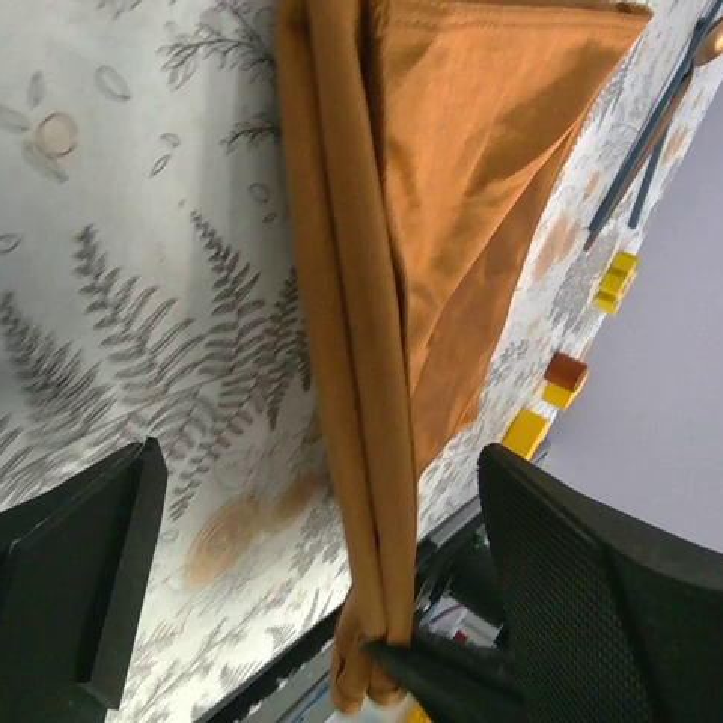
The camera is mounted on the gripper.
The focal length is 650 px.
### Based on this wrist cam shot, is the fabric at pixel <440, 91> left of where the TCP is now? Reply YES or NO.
NO

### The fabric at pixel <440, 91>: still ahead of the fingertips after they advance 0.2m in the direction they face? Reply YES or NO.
NO

